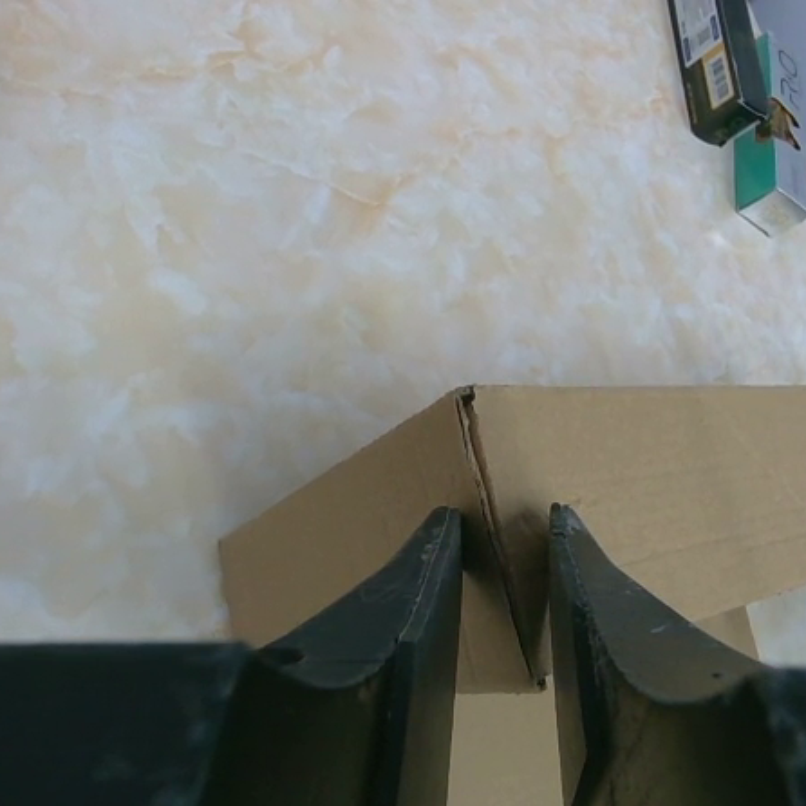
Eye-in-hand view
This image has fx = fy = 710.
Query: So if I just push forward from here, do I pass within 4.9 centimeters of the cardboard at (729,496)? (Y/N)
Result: N
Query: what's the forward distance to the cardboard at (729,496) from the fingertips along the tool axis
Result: The cardboard at (729,496): 2.9 centimeters.
